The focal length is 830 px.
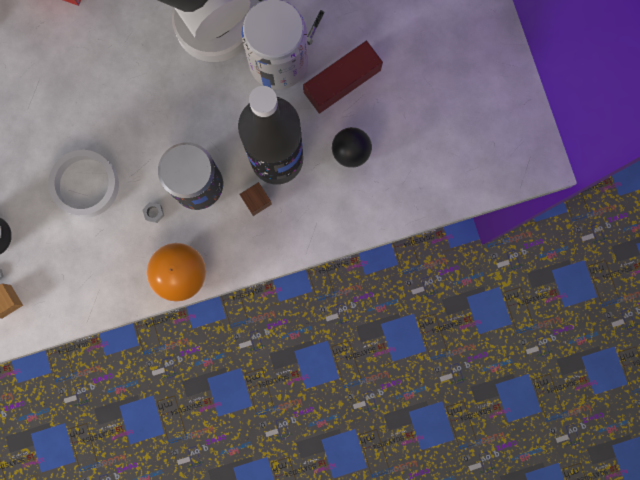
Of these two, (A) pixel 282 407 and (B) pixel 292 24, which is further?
(A) pixel 282 407

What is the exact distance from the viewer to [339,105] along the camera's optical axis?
1202 millimetres

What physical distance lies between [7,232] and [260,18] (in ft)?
1.520

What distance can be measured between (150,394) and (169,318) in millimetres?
174

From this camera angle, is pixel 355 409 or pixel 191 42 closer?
pixel 191 42

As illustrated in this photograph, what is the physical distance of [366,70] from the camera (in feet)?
3.821

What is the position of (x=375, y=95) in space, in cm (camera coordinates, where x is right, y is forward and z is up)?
(8.0, 120.4, 20.9)

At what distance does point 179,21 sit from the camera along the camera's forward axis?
1180 mm

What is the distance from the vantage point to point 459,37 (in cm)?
121.4

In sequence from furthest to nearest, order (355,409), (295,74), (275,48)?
(355,409)
(295,74)
(275,48)

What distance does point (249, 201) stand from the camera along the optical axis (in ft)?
3.784

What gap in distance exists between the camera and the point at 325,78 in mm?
1163

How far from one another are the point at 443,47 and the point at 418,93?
79mm

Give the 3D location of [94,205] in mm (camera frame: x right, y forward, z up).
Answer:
(-315, 1161, 48)

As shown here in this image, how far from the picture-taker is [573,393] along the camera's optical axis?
186.1cm

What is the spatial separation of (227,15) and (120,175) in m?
0.280

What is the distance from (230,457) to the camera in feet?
6.051

